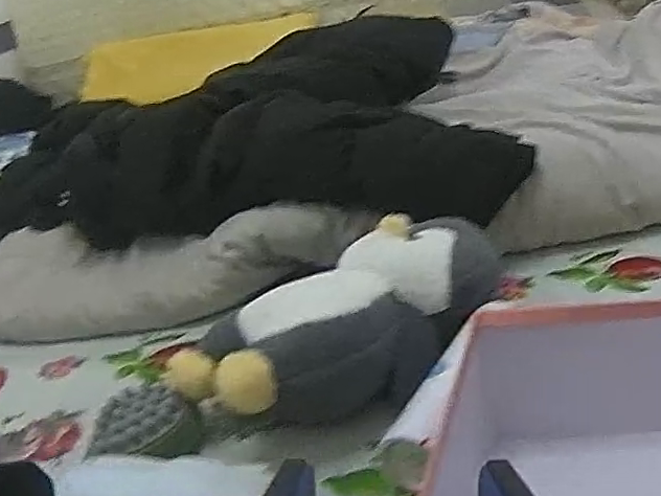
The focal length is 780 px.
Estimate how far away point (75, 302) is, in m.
0.899
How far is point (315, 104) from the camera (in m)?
0.886
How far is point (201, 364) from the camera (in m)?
0.663
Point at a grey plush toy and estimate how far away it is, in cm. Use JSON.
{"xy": [332, 341], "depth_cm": 61.3}
